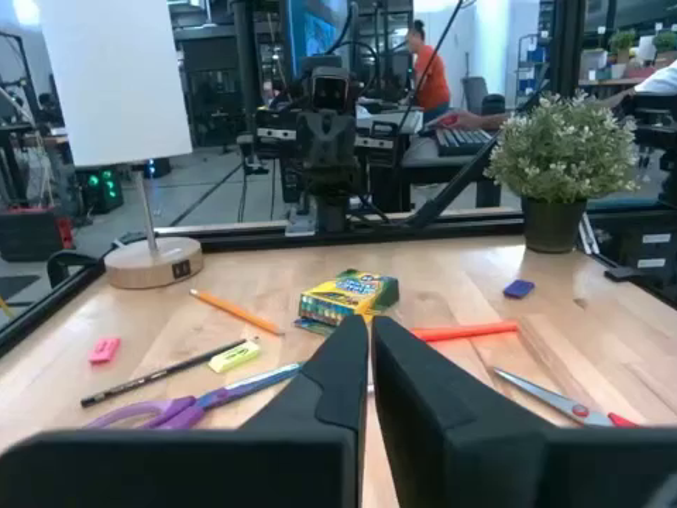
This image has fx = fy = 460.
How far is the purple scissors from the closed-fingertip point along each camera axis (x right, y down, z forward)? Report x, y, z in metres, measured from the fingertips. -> (-0.129, 0.105, 0.253)
